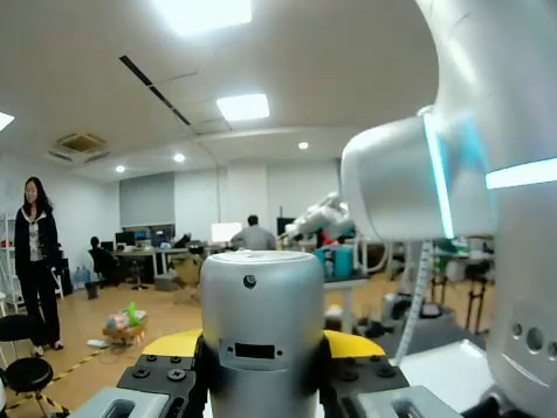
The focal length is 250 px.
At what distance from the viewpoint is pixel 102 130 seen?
9.134ft

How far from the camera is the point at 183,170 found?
4915 millimetres

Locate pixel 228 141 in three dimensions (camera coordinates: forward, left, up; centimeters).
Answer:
(393.3, 80.8, 112.7)

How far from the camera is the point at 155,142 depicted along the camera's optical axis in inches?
143.85

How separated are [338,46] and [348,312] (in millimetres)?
2176

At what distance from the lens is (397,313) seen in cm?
192.1

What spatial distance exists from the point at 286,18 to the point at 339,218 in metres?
1.58

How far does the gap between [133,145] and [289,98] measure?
8.764 feet

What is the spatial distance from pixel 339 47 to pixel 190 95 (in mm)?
1715

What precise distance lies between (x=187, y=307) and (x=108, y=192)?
3605 millimetres

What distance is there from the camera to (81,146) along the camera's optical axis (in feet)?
9.95

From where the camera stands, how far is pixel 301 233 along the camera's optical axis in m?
1.56

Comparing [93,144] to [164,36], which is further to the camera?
[93,144]

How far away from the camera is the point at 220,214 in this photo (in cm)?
481.1

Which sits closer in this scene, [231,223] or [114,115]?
[114,115]

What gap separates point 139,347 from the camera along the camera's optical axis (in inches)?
71.17

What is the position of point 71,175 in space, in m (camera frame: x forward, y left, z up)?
(3.720, 4.164, 0.788)

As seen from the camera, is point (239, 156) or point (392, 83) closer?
point (392, 83)

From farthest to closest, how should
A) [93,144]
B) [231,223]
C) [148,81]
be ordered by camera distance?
[231,223]
[93,144]
[148,81]

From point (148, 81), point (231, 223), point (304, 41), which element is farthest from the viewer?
point (231, 223)

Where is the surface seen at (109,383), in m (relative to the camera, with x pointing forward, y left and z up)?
(1.139, 1.219, -1.241)

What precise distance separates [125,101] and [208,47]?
1283mm

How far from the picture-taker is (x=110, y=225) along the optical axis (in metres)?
4.75
